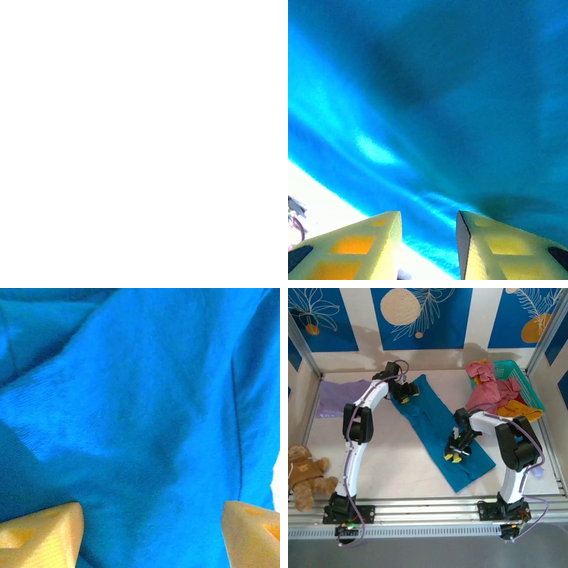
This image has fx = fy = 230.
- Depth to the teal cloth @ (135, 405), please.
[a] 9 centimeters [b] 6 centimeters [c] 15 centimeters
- a
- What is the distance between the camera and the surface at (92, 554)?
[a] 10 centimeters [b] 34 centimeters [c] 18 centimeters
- a
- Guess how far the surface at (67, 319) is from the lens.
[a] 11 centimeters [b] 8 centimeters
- b
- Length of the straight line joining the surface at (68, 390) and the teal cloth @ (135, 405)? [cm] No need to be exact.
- 3 centimeters
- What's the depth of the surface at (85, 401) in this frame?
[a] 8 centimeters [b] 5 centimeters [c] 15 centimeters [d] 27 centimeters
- a
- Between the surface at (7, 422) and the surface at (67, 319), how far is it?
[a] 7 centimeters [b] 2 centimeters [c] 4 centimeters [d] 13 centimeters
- c
